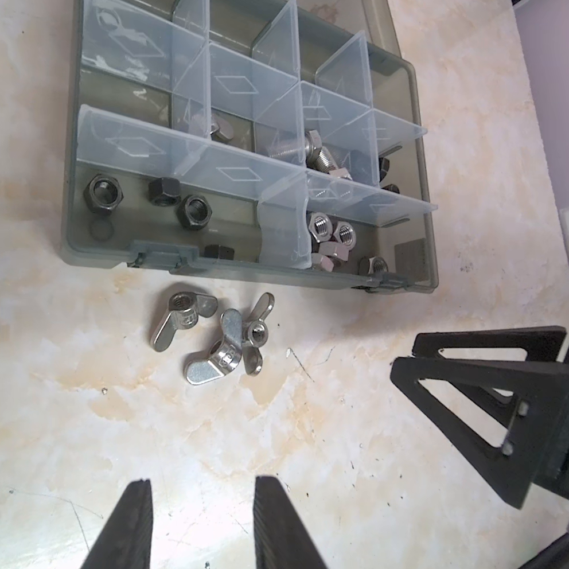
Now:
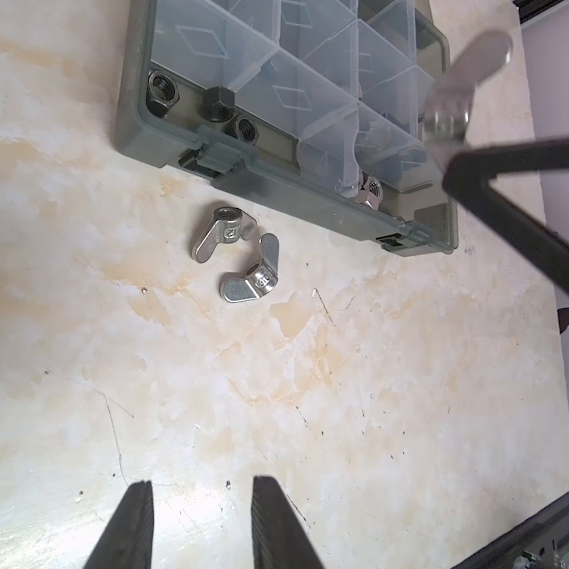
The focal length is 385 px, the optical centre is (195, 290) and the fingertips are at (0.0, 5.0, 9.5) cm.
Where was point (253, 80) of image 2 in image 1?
[195, 166]
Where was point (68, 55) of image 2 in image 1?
[9, 178]
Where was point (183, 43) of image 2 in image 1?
[117, 149]
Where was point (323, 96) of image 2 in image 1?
[269, 169]
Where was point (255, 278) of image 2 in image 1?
[218, 358]
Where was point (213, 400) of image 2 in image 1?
[185, 484]
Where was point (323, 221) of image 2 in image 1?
[290, 282]
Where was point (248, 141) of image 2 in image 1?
[197, 224]
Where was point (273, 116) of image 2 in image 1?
[225, 187]
